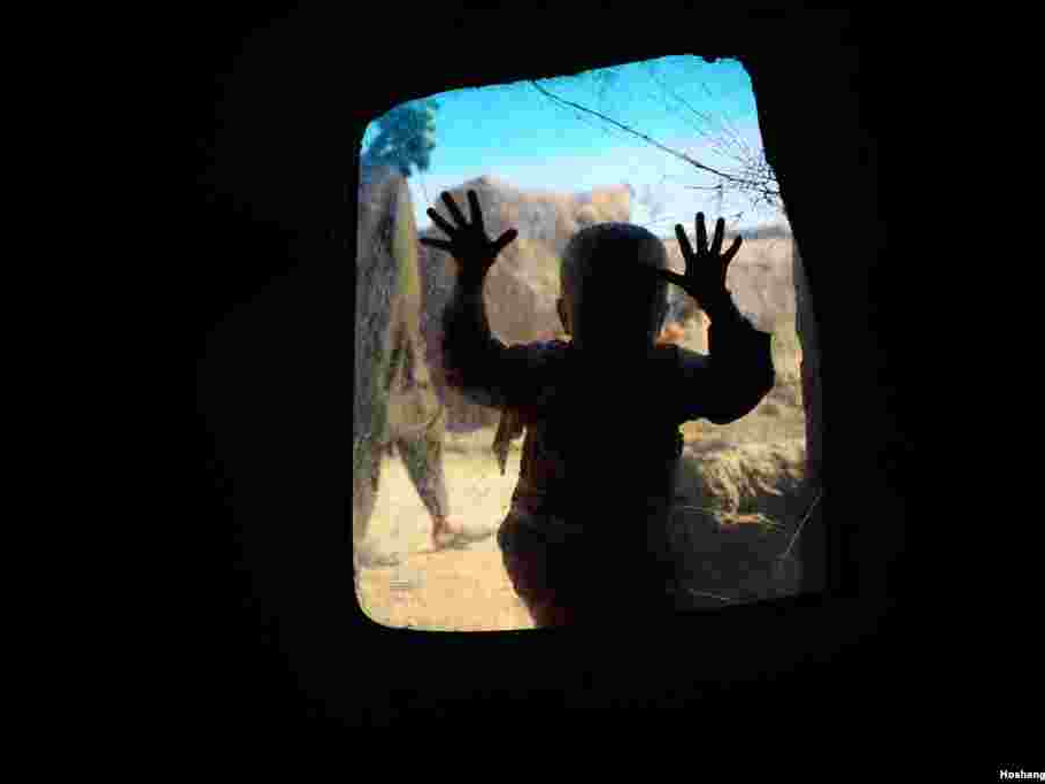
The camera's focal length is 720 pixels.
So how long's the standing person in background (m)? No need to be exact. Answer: Roughly 1.6 m
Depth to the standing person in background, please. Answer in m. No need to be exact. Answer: Roughly 3.0 m
